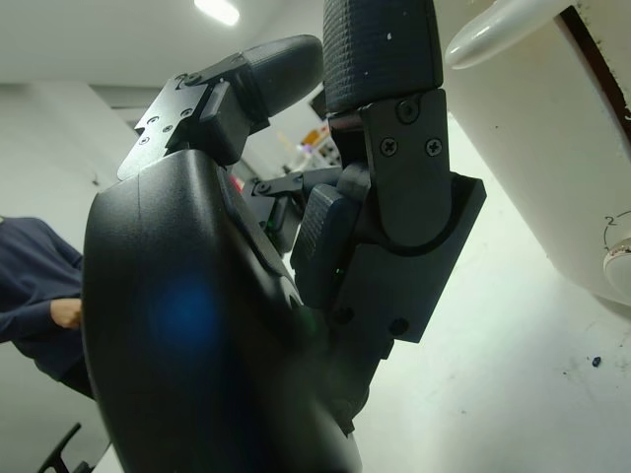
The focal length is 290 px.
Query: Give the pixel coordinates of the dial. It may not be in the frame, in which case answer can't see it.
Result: <619, 262>
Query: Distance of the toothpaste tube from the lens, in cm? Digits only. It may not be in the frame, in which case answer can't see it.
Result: can't see it
